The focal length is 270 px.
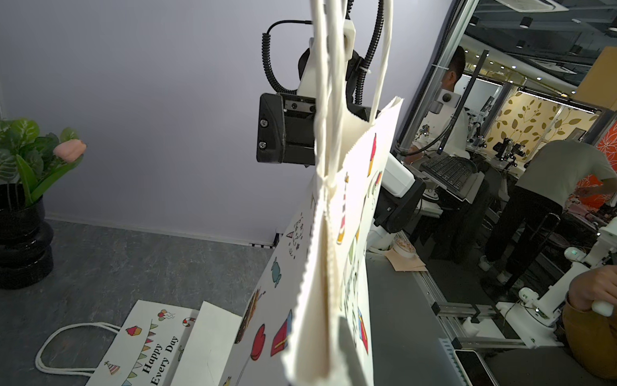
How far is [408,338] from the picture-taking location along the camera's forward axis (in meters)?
0.752

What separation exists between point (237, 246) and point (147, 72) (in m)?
0.491

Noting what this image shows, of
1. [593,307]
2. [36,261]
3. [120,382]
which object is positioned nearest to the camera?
[120,382]

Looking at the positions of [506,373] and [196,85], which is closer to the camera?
[196,85]

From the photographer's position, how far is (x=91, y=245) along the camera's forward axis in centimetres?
70.1

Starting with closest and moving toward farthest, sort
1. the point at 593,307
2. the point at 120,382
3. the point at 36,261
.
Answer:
the point at 120,382
the point at 36,261
the point at 593,307

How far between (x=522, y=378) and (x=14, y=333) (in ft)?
3.778

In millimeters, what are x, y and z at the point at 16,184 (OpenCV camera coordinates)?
(-544, -15, 524)

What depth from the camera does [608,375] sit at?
0.705 metres

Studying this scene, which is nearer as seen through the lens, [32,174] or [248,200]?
[32,174]

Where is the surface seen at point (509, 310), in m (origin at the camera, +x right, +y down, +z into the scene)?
(0.679, 0.369, 0.893)

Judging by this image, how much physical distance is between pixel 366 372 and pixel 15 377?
0.638 metres

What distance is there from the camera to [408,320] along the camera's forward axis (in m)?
0.802

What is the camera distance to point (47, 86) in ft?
2.026

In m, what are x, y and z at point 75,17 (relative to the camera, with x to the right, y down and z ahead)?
(-0.485, -0.343, 0.567)

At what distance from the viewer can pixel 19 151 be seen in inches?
20.14

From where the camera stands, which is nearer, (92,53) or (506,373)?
(92,53)

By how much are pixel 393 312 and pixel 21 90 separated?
1.066 meters

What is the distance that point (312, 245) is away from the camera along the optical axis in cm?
8.7

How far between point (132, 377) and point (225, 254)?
0.336 meters

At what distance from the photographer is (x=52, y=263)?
62.1cm

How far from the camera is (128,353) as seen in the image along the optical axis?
1.757ft

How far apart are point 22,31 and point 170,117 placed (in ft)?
0.999
